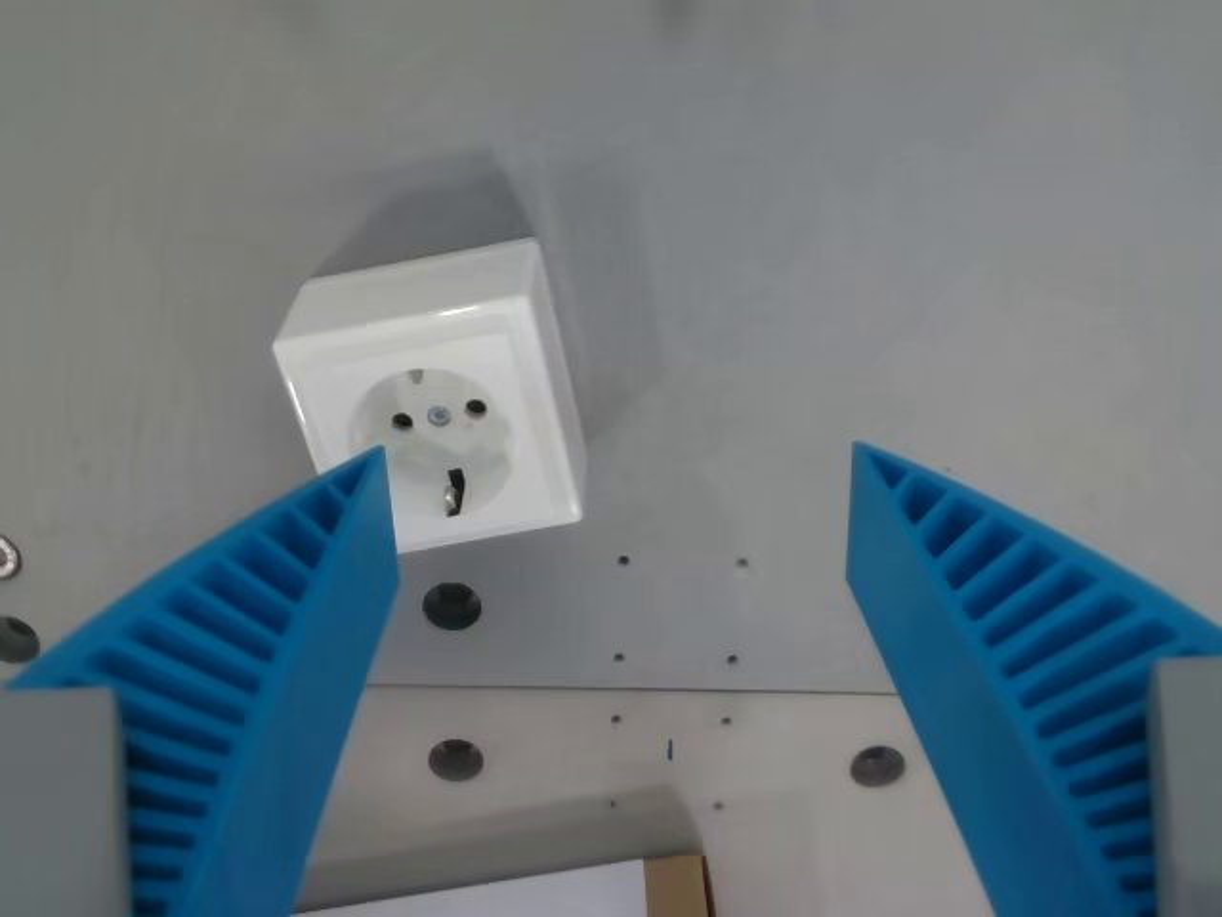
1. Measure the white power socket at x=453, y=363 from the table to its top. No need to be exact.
5 cm.
